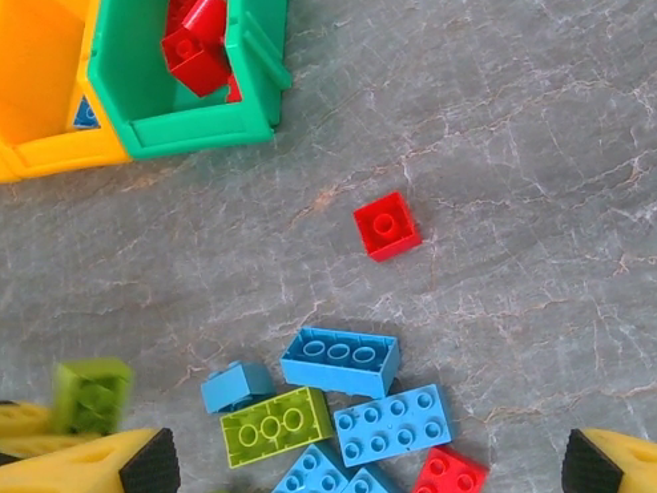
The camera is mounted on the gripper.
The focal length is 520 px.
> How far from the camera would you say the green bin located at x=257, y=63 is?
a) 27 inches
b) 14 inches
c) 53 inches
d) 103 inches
b)
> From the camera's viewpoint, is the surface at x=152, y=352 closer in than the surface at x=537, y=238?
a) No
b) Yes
a)
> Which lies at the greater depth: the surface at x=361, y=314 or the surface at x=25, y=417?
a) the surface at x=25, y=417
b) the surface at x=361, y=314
b)
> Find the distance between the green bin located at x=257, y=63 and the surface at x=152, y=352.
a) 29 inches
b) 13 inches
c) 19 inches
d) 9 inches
d)
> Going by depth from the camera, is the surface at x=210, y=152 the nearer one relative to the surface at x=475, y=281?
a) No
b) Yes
a)
